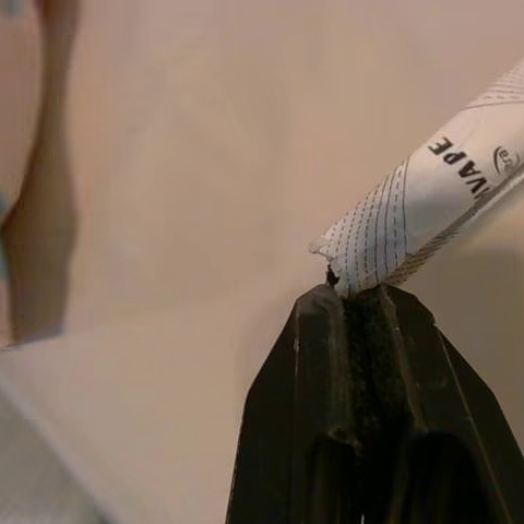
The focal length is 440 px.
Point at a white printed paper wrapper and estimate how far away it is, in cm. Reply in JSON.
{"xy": [464, 168], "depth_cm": 8.3}
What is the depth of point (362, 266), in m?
0.089
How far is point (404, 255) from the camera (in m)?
0.089
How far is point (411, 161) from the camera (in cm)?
8.8
